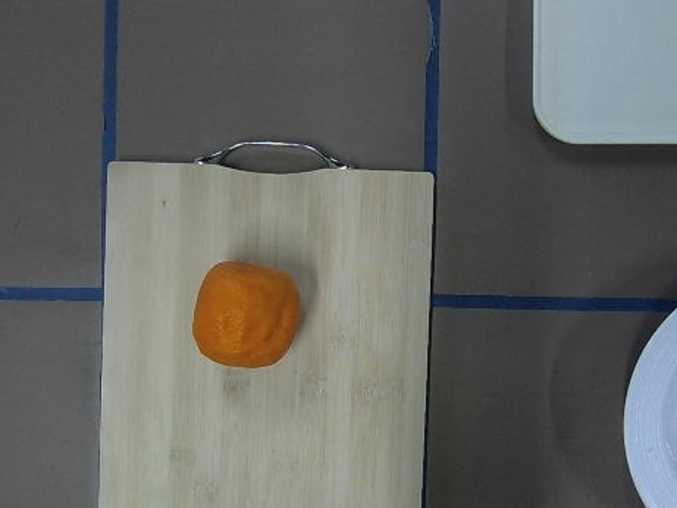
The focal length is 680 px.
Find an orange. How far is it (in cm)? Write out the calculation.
Location: (247, 314)
Edges: (196, 307), (302, 325)
Apparent span = √((302 − 196)² + (325 − 307)²) = 108 px
Real span ≈ 7.2 cm
Depth = focal length × real span / apparent span = 680 × 7.2 / 108 = 45.3 cm
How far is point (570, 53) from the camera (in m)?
0.505
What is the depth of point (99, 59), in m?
0.516
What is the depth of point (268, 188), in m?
0.511
